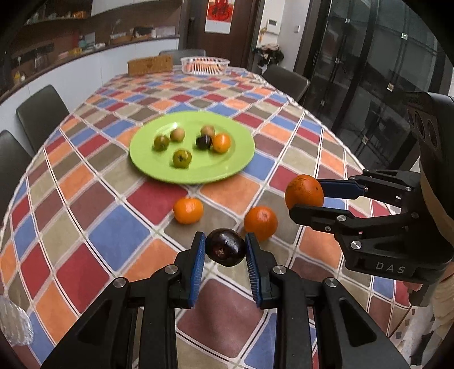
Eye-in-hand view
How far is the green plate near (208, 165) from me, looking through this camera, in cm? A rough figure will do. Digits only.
27

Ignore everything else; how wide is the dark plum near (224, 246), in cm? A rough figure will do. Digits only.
3

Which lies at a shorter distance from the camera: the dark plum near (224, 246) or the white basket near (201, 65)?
dark plum

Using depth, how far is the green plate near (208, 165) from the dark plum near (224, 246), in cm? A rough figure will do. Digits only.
18

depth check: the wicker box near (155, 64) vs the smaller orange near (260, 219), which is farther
wicker box

